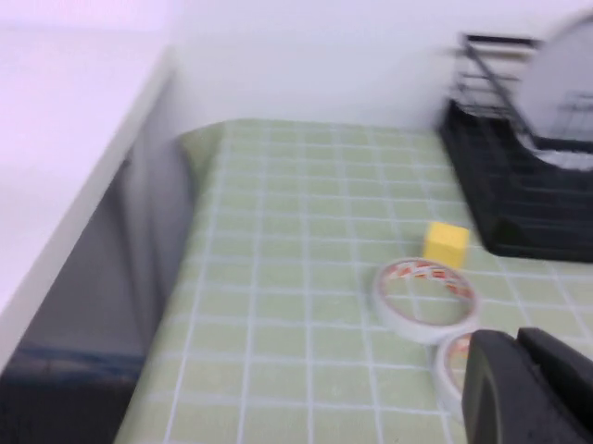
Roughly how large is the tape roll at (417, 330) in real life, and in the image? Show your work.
True size ~ 9.3 cm
Opposite edges: (372, 298), (479, 304)
Size in the image = sqrt((479 - 372)**2 + (304 - 298)**2) = 107 px
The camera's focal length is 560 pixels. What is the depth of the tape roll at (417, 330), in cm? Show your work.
Distance = focal length * true size / size in the image = 560 * 9.3 / 107 = 48.7 cm
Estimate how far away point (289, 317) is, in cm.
48.2
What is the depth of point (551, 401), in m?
0.08
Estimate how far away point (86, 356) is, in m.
1.12
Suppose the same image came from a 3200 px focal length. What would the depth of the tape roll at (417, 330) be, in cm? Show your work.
Distance = focal length * true size / size in the image = 3200 * 9.3 / 107 = 278.1 cm
